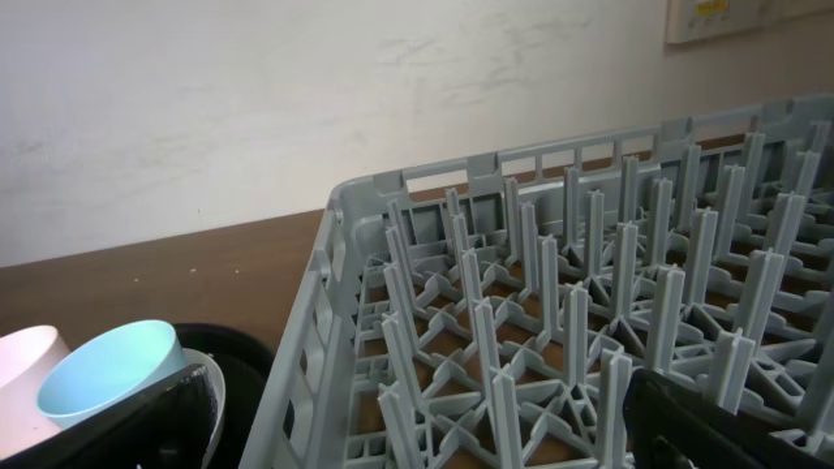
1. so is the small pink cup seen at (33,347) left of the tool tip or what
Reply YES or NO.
YES.
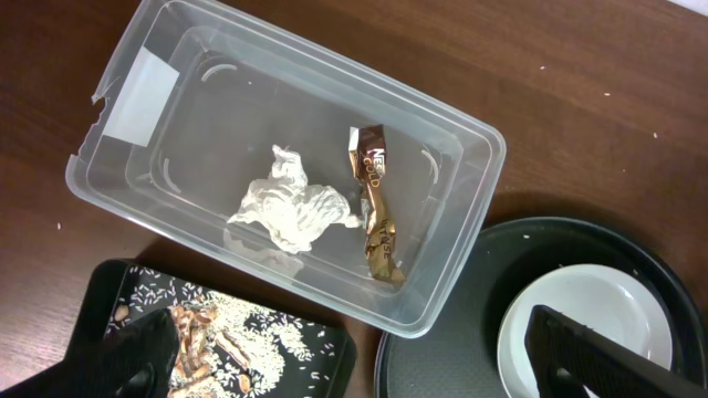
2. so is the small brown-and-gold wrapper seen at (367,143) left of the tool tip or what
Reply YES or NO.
NO.
